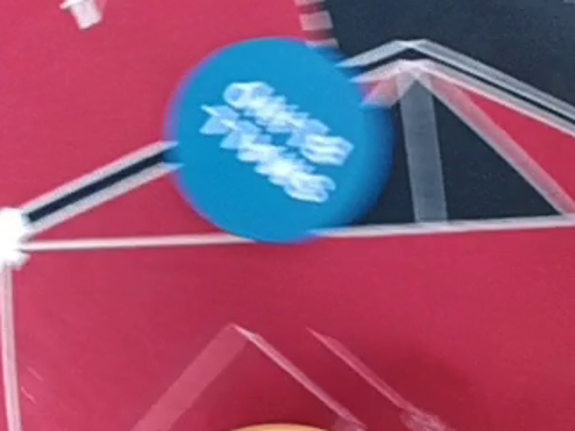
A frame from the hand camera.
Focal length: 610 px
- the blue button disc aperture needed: 5.2 cm.
